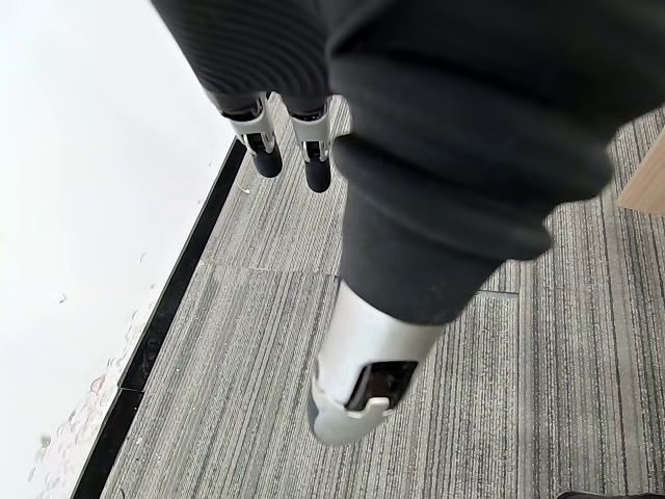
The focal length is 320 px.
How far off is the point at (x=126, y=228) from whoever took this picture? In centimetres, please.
59.6
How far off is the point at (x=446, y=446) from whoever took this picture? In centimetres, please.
43.9
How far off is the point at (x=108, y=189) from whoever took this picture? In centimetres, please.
56.3
